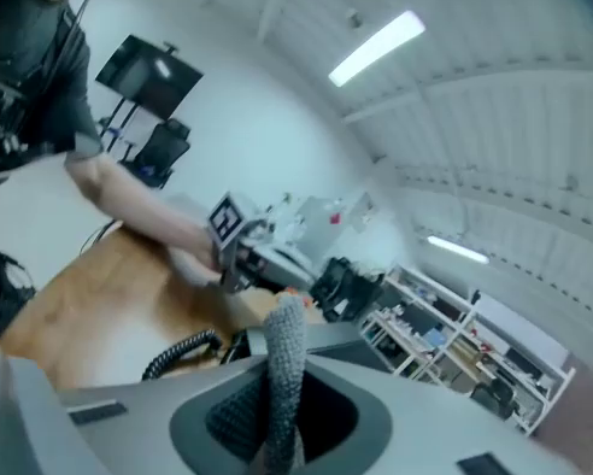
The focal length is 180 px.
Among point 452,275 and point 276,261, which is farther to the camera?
point 452,275

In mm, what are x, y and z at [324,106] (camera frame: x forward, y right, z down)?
(2603, 454, -2073)

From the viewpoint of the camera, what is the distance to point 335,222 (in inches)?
102.15

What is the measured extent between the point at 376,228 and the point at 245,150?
2.824 meters

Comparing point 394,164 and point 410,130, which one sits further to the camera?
point 394,164

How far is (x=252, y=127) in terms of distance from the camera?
7.727 feet

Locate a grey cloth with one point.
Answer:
[283, 369]

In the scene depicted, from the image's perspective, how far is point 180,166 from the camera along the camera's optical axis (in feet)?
7.066

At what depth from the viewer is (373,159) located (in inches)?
124.35

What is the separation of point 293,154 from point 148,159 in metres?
2.002

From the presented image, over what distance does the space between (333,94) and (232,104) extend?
150.7cm

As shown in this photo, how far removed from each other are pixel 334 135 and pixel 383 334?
4061 mm

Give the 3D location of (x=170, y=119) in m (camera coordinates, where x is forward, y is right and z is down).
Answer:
(1.881, -1.583, -1.569)

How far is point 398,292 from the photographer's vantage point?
364.3cm

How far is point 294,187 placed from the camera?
2802 millimetres

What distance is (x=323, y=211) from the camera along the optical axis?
2517 millimetres

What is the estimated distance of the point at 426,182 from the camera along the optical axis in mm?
2801

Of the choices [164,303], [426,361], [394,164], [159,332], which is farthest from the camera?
[394,164]
